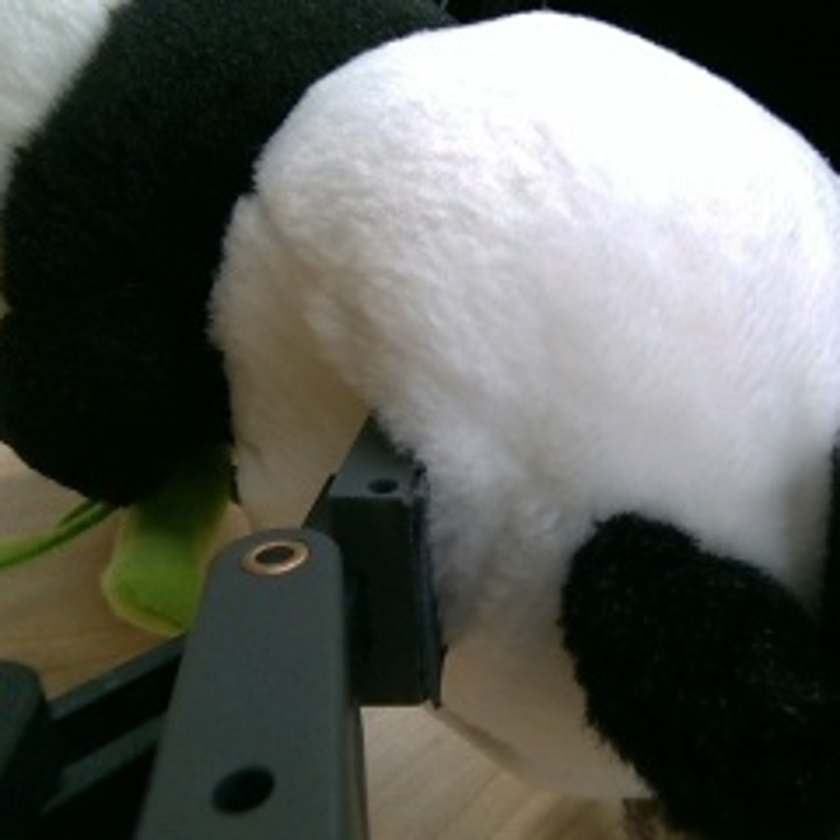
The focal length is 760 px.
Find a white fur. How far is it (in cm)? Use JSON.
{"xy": [554, 250], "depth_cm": 7.9}
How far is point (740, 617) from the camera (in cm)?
7.4
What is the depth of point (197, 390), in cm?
11.5
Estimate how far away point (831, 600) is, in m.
0.086
